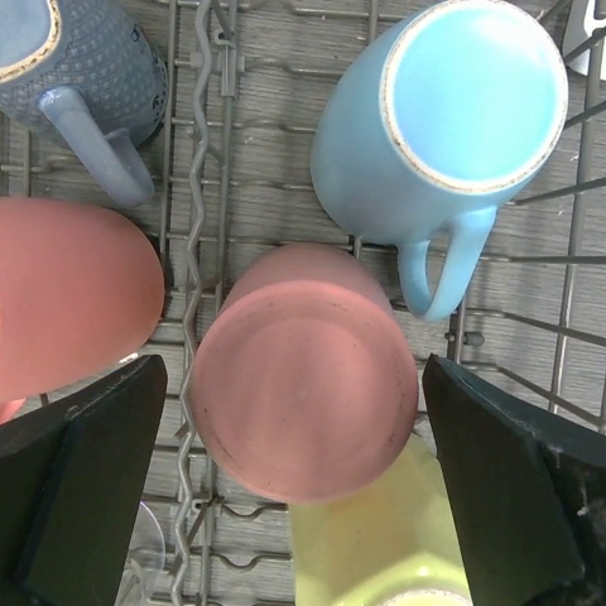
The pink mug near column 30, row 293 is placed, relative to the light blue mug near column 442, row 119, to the left in this shot.
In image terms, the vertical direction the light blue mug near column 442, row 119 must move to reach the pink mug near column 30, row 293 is down.
